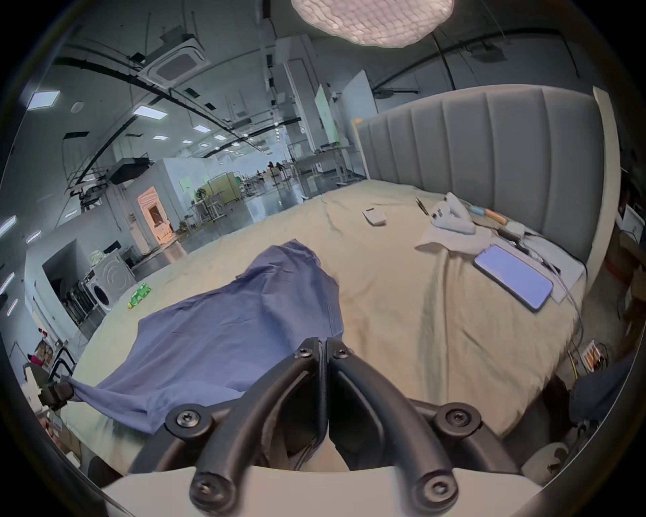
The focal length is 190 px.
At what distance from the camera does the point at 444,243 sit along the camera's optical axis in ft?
1.152

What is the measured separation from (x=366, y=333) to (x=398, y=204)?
0.499 meters

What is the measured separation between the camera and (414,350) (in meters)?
0.208

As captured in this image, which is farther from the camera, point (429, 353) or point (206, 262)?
point (206, 262)

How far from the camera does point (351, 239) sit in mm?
503

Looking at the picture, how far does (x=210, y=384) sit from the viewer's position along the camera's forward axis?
8.38 inches

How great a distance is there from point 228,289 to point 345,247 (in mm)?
315

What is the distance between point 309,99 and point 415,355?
6673 millimetres

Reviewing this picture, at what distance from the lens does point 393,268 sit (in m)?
0.357

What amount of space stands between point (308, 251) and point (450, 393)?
0.400 meters

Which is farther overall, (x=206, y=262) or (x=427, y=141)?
(x=206, y=262)

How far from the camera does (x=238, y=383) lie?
0.218m

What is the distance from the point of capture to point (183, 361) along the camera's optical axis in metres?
0.279

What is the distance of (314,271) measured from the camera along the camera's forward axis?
1.289 feet

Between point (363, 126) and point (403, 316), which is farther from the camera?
point (363, 126)

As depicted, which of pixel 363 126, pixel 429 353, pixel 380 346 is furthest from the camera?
pixel 363 126

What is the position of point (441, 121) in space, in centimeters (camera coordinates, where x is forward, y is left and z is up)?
(41.1, -36.2, 42.1)

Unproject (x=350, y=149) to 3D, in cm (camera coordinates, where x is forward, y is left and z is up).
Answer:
(357.0, -57.7, 228.4)

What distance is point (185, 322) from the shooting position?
1.253 ft

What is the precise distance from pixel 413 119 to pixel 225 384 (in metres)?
0.876

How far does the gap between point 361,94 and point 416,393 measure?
10.609 feet

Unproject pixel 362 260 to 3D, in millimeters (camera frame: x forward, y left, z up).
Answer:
(411, -85, -4)

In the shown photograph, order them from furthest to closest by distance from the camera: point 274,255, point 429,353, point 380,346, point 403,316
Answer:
1. point 274,255
2. point 403,316
3. point 380,346
4. point 429,353
